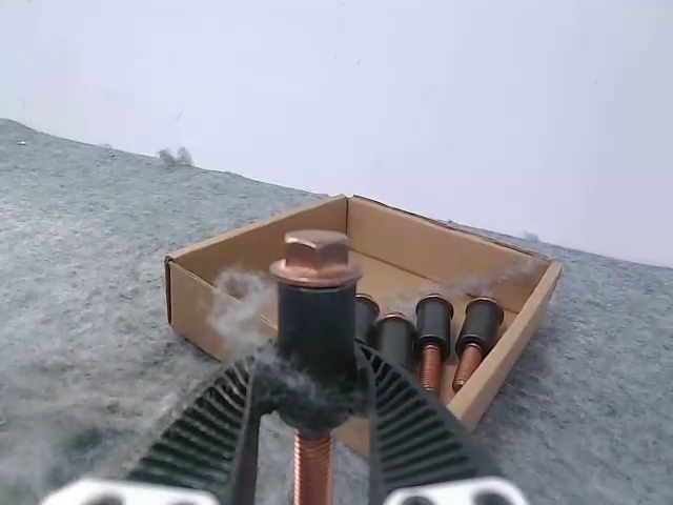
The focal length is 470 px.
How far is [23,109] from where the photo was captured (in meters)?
0.573

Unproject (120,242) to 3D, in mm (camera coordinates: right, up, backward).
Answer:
(-159, 7, -334)

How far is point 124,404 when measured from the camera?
0.660 feet

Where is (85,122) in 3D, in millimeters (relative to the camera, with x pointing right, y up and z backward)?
(-298, 149, -543)

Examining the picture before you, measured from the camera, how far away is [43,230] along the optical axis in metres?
0.339

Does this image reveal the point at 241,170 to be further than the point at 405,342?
Yes

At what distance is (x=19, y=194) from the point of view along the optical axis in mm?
396

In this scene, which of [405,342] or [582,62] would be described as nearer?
[405,342]

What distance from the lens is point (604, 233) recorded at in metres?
0.381

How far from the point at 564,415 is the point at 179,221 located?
11.70 inches

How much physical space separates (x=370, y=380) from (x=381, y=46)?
0.349m

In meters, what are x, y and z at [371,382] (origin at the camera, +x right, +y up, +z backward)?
(0.005, -0.028, -0.104)

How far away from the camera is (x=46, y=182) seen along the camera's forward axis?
425mm

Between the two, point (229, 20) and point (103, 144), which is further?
point (103, 144)

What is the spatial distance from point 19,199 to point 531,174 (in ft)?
1.366

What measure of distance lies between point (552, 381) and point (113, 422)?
205 millimetres

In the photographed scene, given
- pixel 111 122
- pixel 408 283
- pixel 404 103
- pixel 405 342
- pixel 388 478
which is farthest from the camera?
pixel 111 122

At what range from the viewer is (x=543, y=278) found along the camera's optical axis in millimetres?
253

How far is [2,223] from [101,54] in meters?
0.244

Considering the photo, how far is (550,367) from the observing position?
252 mm

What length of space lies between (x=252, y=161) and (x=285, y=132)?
1.99 inches

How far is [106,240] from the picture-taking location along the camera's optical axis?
0.336m

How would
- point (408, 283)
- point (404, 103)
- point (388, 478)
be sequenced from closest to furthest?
point (388, 478) → point (408, 283) → point (404, 103)
